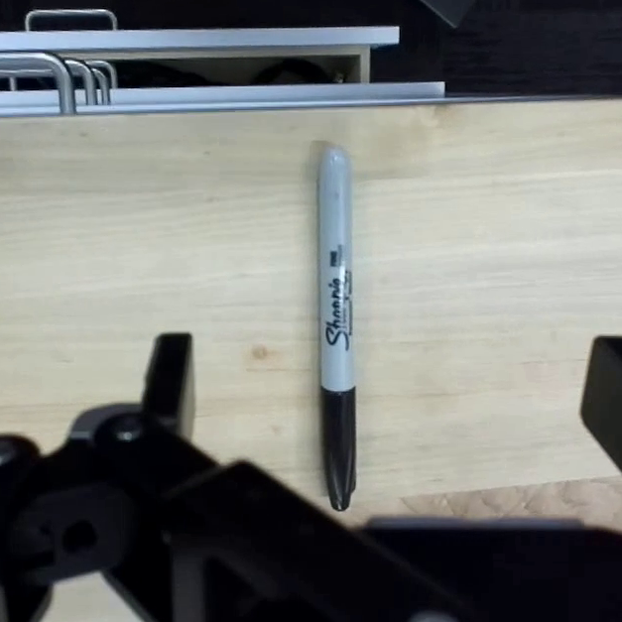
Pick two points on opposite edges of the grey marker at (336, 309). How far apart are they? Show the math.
Physical size ≈ 13.8 cm
Edges: (333, 147), (340, 509)
Apparent size = √((340 − 333)² + (509 − 147)²) = 362 px
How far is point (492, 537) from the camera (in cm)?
9.5
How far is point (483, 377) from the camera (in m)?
0.281
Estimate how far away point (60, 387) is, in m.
0.259
